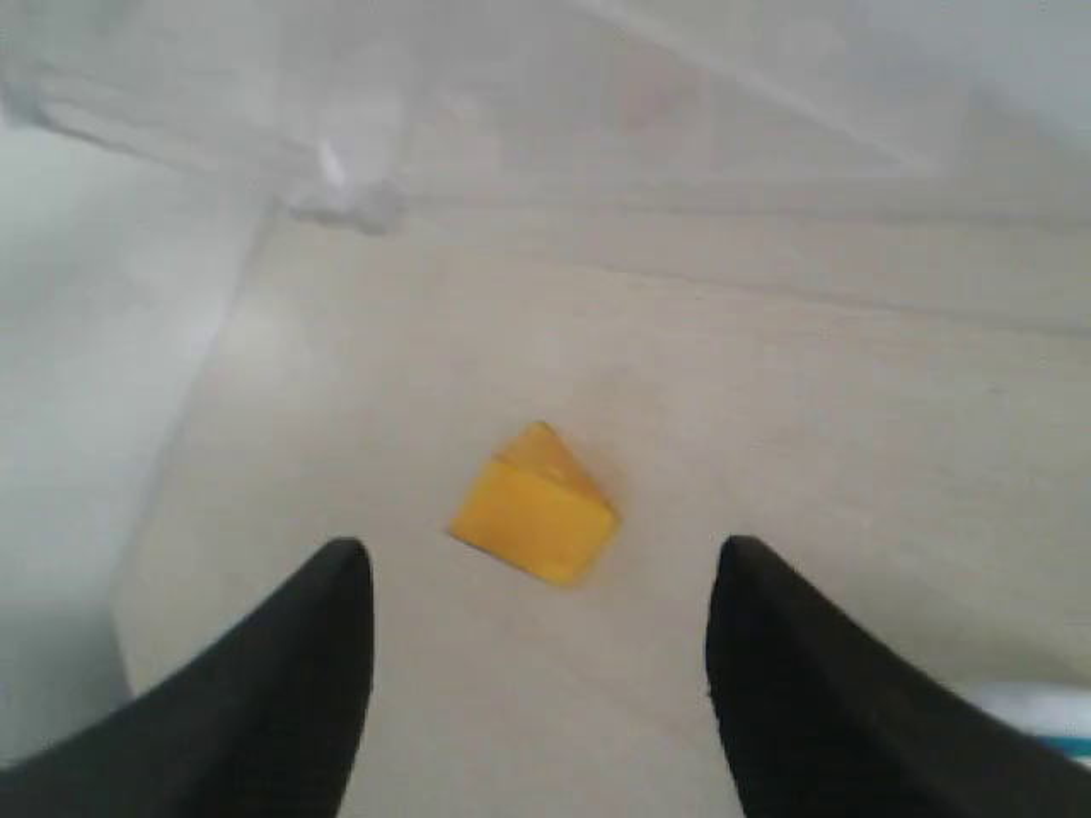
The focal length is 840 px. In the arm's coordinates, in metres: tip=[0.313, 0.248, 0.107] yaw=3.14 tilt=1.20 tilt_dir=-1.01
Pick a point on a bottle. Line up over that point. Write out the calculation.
Bottle: pixel (1044, 708)
Spot straight below the gripper: (974, 702)
Offset right in the picture ≈ 0.014 m
Offset up in the picture ≈ -0.003 m
Picture right, in the arm's axes = (cos(yaw), sin(yaw)) = (cos(3.14), sin(3.14)) = (-1.000, 0.002)
Picture up, in the arm's axes = (-sin(yaw), cos(yaw)) = (-0.002, -1.000)
Move = offset right * picture right + offset up * picture up = 0.014 * (-1.000, 0.002) + (-0.003) * (-0.002, -1.000) = (-0.014, 0.003) m
Target = tip + move = (0.313, 0.248) + (-0.014, 0.003) = (0.299, 0.251) m
Length of the move = sqrt((-0.014)^2 + 0.003^2) = 0.014 m
Lined up already (within 0.02 m)? 0.014 < 0.02, so yes
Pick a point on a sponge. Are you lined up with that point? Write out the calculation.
Sponge: pixel (534, 508)
Spot straight below the gripper: (974, 702)
Offset right in the picture ≈ -0.115 m
Offset up in the picture ≈ 0.073 m
Picture right, in the arm's axes = (cos(yaw), sin(yaw)) = (cos(3.14), sin(3.14)) = (-1.000, 0.002)
Picture up, in the arm's axes = (-sin(yaw), cos(yaw)) = (-0.002, -1.000)
Move = offset right * picture right + offset up * picture up = -0.115 * (-1.000, 0.002) + 0.073 * (-0.002, -1.000) = (0.115, -0.073) m
Target = tip + move = (0.313, 0.248) + (0.115, -0.073) = (0.428, 0.175) m
Length of the move = sqrt(0.115^2 + (-0.073)^2) = 0.136 m
Lined up (within 0.02 m)? 0.136 >= 0.02, so no
